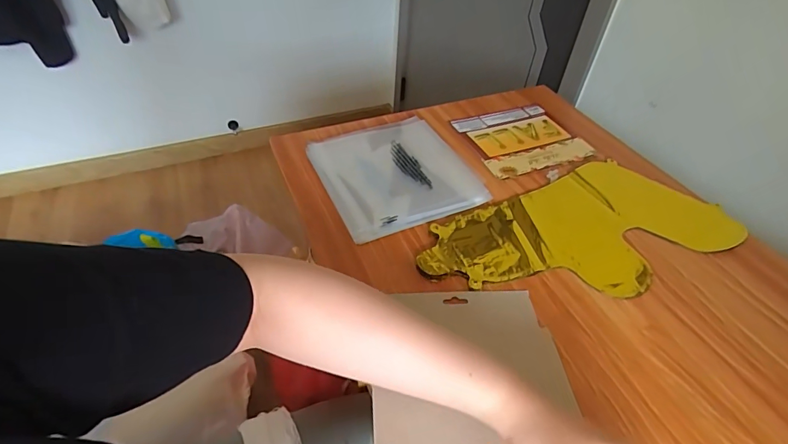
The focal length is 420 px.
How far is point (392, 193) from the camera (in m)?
0.612
